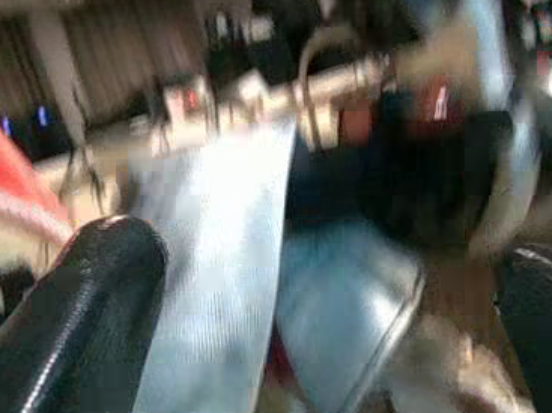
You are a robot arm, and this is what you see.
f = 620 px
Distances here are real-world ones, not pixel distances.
spatial distance the point at x=63, y=382 to the point at x=149, y=292:
31 millimetres
Euclidean the point at x=35, y=340–the point at x=110, y=302:
11 millimetres
range to the point at x=149, y=292:
93 millimetres
Euclidean the point at x=15, y=317–the point at x=119, y=329:
13 millimetres
the point at x=119, y=329 depth (from camera):
77 millimetres
the point at x=63, y=382 range from camera:
62 millimetres
